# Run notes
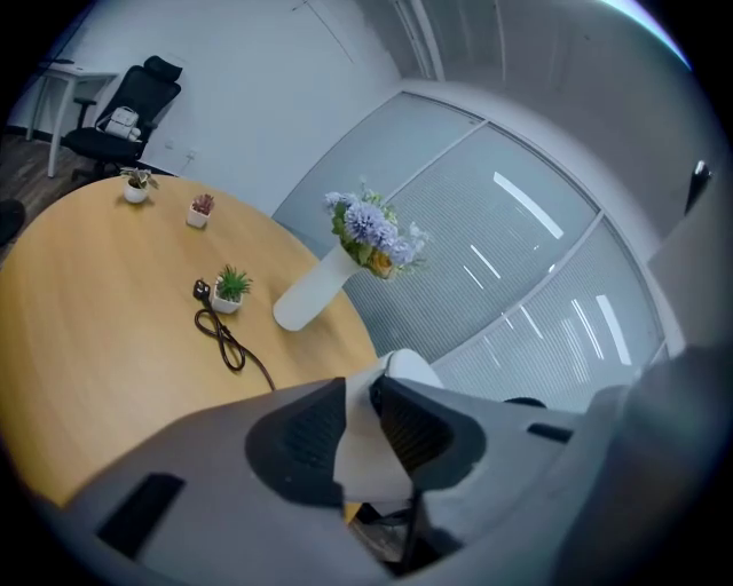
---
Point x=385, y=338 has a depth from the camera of 1108mm.
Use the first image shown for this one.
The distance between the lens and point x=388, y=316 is 1114mm.
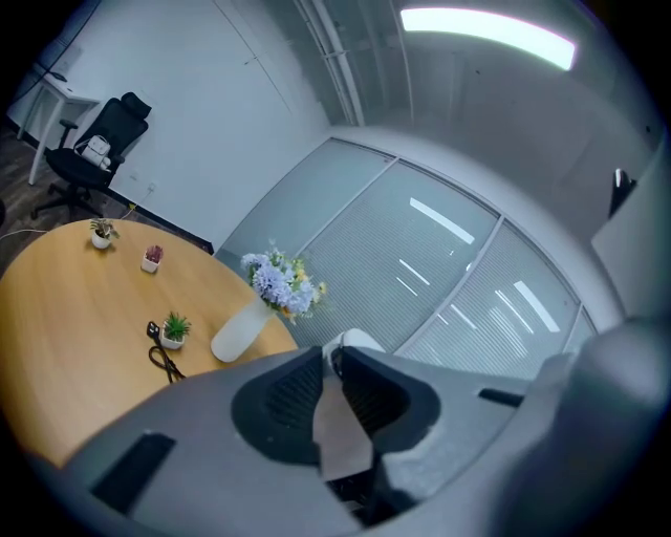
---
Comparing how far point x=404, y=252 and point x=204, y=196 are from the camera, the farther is point x=204, y=196.
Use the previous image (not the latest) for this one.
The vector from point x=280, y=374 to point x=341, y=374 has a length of 177mm.
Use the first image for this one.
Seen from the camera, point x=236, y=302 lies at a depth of 274mm.
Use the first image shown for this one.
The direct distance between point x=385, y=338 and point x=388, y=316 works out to 146mm.
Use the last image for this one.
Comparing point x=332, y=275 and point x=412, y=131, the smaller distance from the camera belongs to point x=332, y=275.
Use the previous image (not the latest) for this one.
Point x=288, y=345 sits 361mm from the camera.
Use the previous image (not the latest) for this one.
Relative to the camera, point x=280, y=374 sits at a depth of 299mm.
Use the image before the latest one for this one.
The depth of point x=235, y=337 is 270mm.
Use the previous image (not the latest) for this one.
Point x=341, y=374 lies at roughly 430mm from the camera.
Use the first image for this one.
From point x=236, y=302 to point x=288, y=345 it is 146mm.
